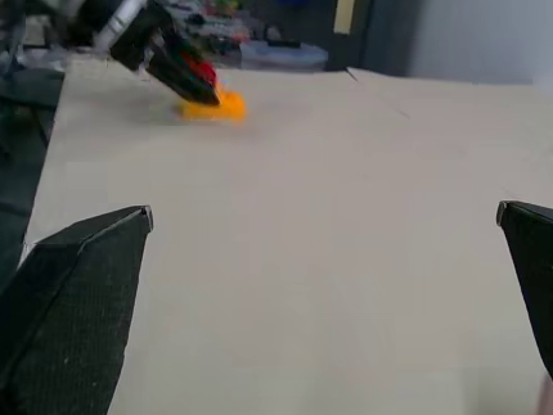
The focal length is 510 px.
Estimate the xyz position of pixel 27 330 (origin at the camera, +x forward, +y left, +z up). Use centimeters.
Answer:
(6.1, 2.9, -1.4)

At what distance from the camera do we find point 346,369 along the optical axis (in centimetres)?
22.1

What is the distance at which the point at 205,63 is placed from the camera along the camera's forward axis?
1.518ft

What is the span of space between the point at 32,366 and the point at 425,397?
7.26 inches

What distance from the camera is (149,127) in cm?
45.3

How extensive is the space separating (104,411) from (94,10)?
1.286 ft

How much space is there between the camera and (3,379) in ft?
0.182

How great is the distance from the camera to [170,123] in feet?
1.539

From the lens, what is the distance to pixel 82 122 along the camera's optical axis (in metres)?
0.447

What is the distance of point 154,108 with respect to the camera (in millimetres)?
498

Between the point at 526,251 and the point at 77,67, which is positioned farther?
the point at 77,67

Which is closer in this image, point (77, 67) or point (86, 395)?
point (86, 395)

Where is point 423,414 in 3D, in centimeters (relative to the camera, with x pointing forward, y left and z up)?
(20.3, -5.9, -8.3)

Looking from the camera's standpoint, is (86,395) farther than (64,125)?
No

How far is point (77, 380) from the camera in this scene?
71 mm

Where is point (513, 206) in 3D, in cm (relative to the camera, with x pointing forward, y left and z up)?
(9.7, -4.7, 0.0)

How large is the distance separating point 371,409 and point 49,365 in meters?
0.167

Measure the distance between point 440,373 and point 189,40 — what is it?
35.4 centimetres

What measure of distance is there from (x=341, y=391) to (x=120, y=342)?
144 mm

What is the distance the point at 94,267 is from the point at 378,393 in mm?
165

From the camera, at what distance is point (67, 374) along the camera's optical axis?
0.068m
